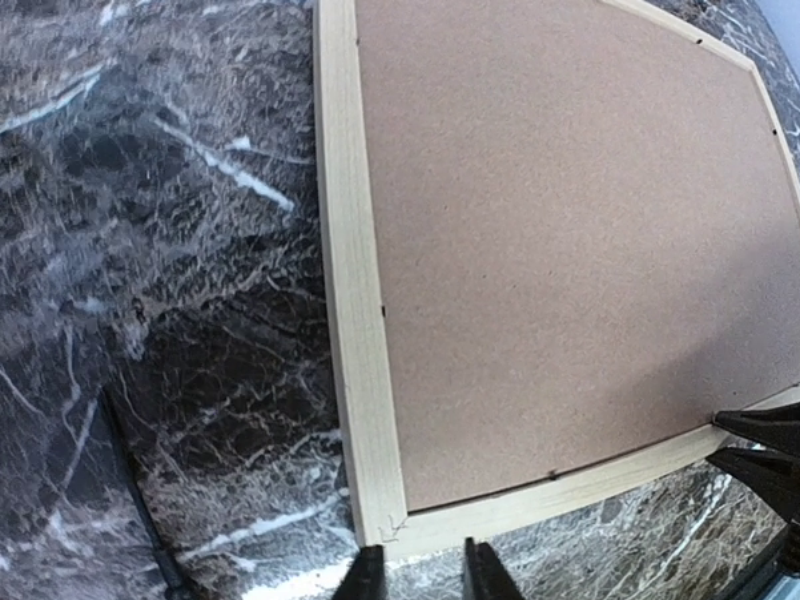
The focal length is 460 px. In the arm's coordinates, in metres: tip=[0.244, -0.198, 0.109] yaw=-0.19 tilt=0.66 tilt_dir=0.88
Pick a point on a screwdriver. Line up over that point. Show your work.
Screwdriver: at (181, 599)
Going straight down, the gripper lands at: (354, 493)
Offset right in the picture ≈ -0.073 m
Offset up in the picture ≈ -0.049 m
Picture right, in the arm's axes = (cos(yaw), sin(yaw)) = (cos(-0.19), sin(-0.19)) = (0.982, -0.189)
Picture up, in the arm's axes = (-sin(yaw), cos(yaw)) = (0.189, 0.982)
Move = offset right * picture right + offset up * picture up = -0.073 * (0.982, -0.189) + (-0.049) * (0.189, 0.982) = (-0.081, -0.034) m
Goal = tip + move = (0.244, -0.198) + (-0.081, -0.034) = (0.163, -0.232) m
Distance to move = sqrt((-0.081)^2 + (-0.034)^2) = 0.088 m
Lined up before moving (within 0.02 m)? 0.088 >= 0.02, so no
